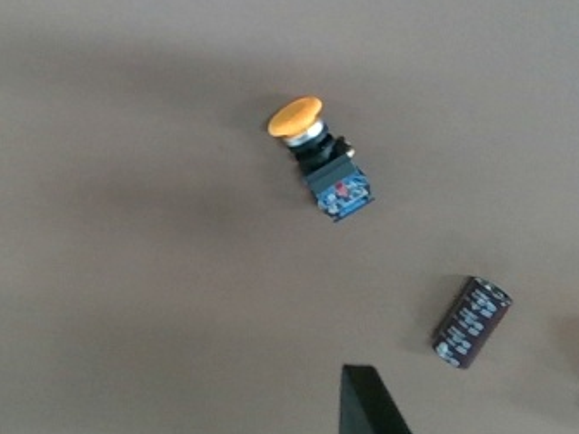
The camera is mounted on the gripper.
> In this photo, which edge of the small dark cylinder at [469, 320] faces toward the orange-capped button at [317, 149]: left or right?
Left
> Leave the rightmost of the two items and take the other. Which one gets taken, the orange-capped button at [317, 149] or the small dark cylinder at [469, 320]?
The orange-capped button
